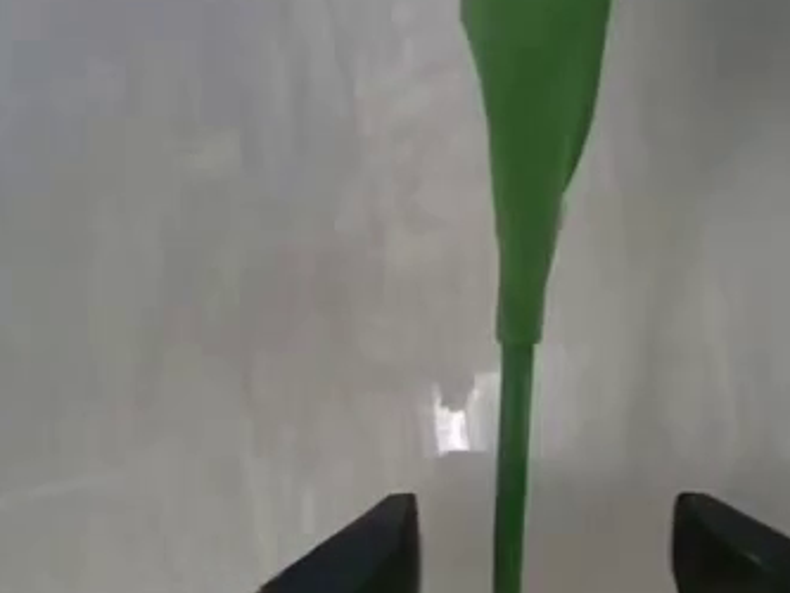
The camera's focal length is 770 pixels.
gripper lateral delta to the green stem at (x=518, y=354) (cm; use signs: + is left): 0.2
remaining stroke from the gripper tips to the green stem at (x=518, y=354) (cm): 4.8
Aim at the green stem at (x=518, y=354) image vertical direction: up
